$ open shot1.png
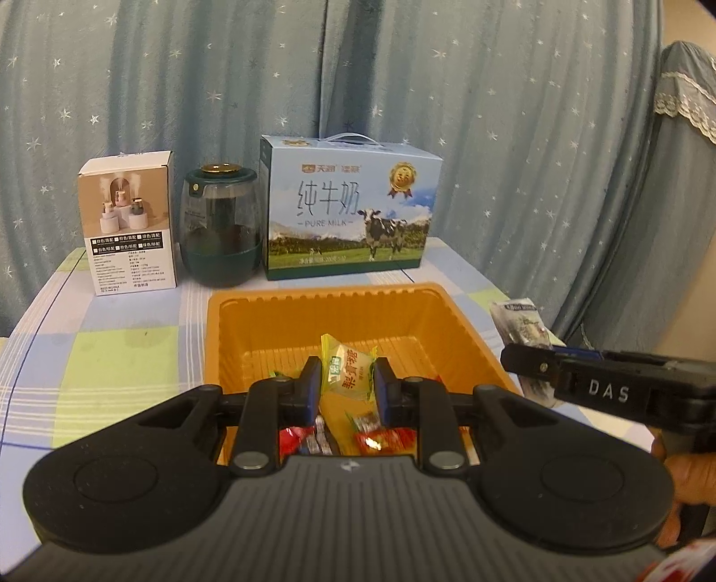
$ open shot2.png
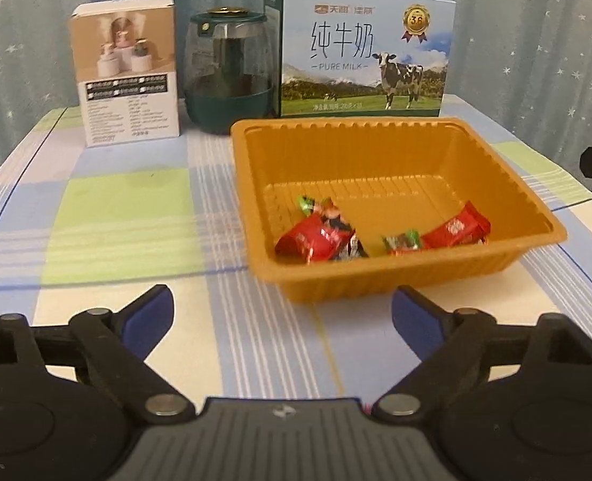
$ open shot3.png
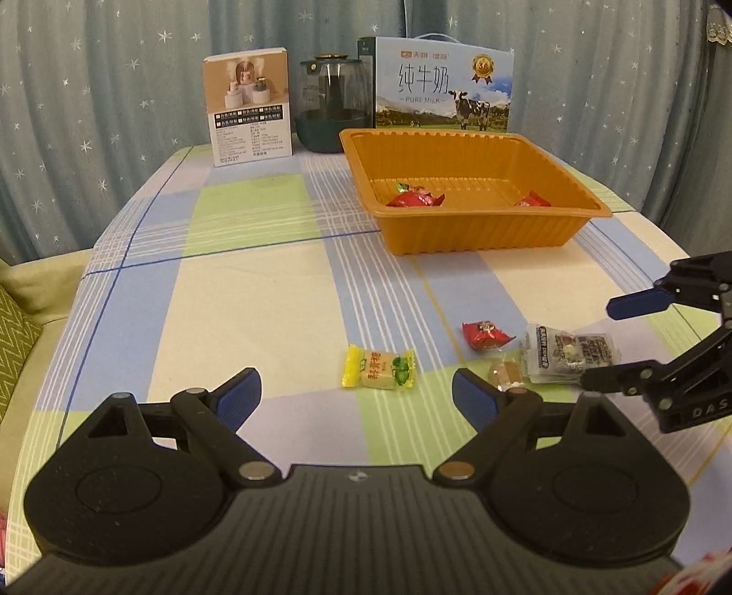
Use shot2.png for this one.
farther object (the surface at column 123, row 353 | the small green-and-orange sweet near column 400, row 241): the small green-and-orange sweet near column 400, row 241
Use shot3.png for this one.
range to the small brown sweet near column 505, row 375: 20.5 centimetres
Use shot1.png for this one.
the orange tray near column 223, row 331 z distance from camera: 30.7 centimetres
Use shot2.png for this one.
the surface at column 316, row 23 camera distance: 46.8 centimetres
